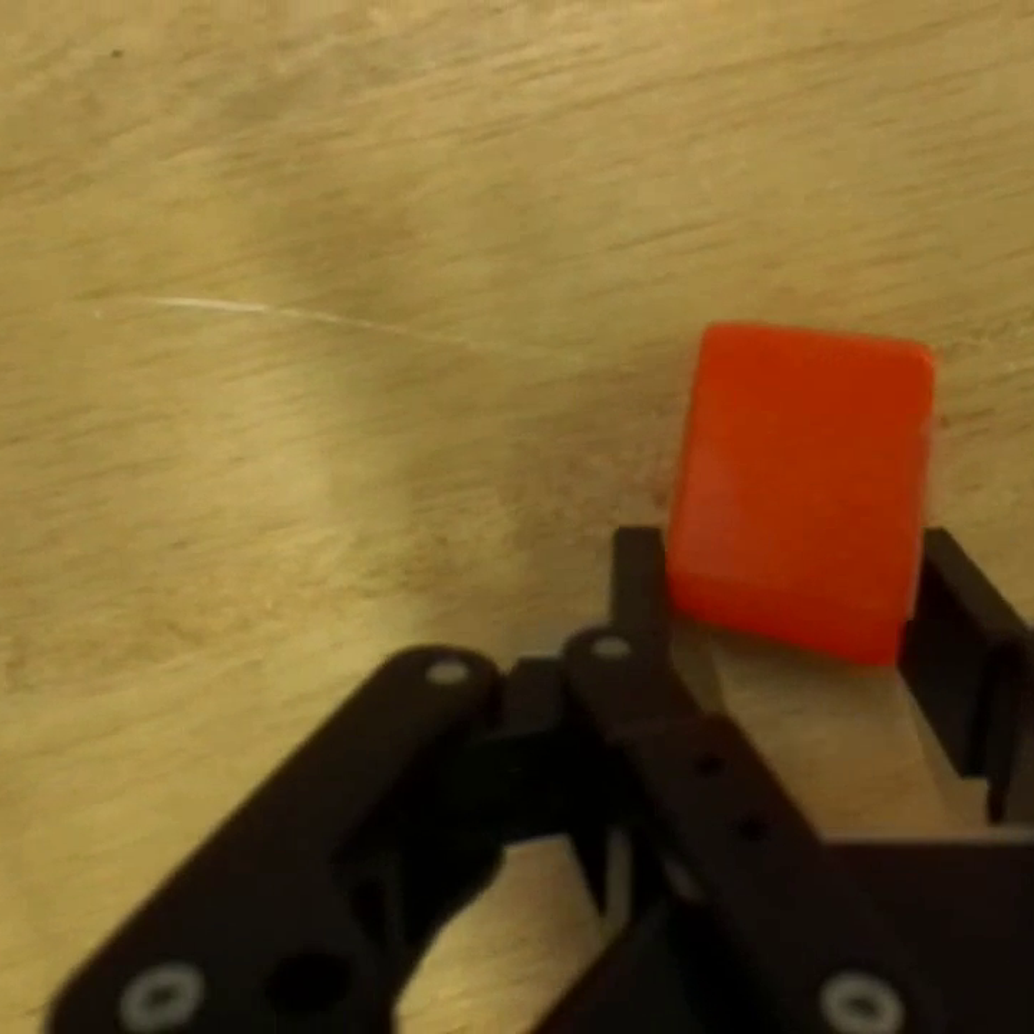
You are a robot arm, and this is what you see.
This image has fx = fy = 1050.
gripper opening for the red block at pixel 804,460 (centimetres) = 3.3
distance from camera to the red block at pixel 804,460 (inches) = 5.5
